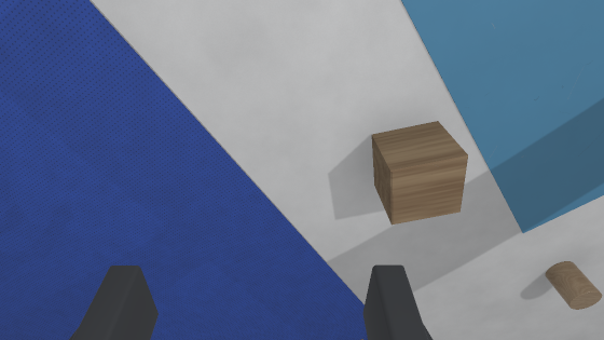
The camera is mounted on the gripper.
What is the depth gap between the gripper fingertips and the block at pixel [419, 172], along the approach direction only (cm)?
About 14.9cm.
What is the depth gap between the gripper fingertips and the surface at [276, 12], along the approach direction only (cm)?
About 20.0cm.
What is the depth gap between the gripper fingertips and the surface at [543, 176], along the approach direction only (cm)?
About 21.8cm.
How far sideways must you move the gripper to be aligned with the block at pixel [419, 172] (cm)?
Right: 11.0cm.
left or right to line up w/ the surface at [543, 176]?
Right.
